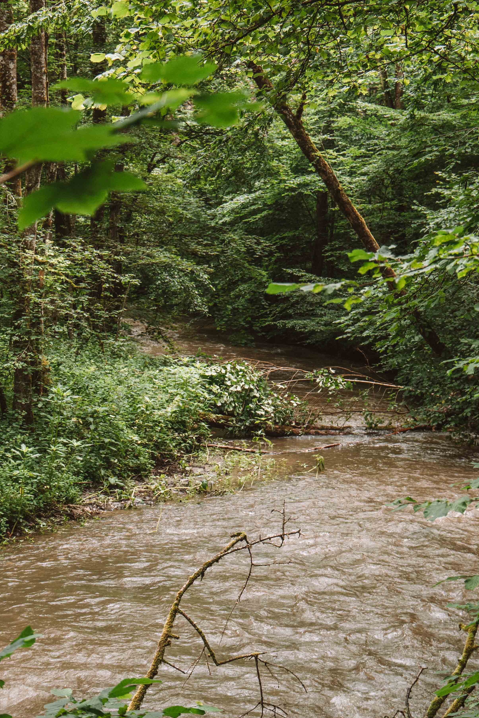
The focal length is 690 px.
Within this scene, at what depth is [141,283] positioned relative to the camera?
16.7 m

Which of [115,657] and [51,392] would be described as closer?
[115,657]

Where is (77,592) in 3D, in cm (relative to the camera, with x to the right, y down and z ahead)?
(-162, 234, 673)

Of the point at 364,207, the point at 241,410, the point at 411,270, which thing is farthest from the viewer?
the point at 364,207

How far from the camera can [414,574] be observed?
23.4 ft

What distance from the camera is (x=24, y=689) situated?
4982 mm

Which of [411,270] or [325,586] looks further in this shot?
[325,586]

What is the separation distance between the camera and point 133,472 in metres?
11.0

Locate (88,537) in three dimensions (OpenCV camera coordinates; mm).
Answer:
(-1885, 2236, 8458)

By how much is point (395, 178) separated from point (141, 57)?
638 inches

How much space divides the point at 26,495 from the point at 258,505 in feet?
10.5

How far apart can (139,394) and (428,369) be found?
17.3ft

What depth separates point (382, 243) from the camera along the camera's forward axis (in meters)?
19.0

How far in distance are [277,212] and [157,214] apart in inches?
300

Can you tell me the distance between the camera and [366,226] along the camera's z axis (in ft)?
38.4

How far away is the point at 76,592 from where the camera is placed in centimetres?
675

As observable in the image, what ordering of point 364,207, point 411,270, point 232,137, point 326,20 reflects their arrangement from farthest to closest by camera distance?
point 364,207
point 232,137
point 326,20
point 411,270

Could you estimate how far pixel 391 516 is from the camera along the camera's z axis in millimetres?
8998

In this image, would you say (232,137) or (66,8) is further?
(66,8)

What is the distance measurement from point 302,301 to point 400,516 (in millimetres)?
12277

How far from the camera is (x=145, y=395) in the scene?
12221 millimetres

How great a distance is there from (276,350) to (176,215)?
21.1 ft

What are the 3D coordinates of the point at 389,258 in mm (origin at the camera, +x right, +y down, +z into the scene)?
(601, -401, 2783)
